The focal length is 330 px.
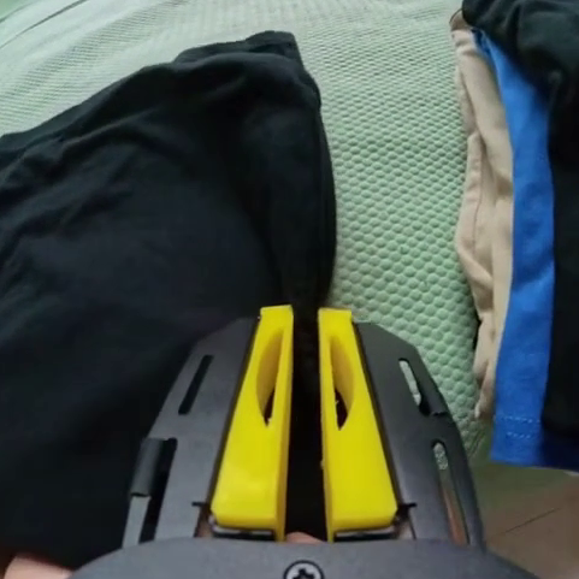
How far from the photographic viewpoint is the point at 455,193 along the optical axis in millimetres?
197

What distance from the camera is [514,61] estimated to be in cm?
12.6

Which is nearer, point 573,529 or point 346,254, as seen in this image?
point 346,254

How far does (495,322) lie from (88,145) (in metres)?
0.290

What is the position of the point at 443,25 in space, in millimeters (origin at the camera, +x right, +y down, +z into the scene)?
(157, -287, 274)

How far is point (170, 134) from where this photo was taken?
0.717 feet

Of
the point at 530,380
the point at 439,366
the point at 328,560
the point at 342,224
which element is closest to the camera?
the point at 328,560

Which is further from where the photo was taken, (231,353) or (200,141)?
(200,141)

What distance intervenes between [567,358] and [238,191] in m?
0.187

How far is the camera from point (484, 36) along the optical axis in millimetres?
151

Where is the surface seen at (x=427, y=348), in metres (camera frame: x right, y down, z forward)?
(0.073, 0.031, 0.166)

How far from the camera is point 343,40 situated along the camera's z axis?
26.4 cm

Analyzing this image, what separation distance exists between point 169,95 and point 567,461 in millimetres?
304

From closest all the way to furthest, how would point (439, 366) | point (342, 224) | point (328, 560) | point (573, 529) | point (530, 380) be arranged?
1. point (328, 560)
2. point (530, 380)
3. point (439, 366)
4. point (342, 224)
5. point (573, 529)

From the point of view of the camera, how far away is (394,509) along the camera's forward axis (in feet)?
0.199

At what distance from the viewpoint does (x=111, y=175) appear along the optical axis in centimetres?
21.3

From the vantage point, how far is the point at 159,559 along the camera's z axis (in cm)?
4.7

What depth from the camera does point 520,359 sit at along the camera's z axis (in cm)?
9.8

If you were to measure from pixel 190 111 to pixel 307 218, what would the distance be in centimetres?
12.6

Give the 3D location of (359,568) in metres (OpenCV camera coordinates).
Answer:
(0.011, 0.048, 0.045)

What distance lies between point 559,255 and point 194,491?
13.3cm

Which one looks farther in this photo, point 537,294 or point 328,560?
point 537,294

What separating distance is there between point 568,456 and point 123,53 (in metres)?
0.456
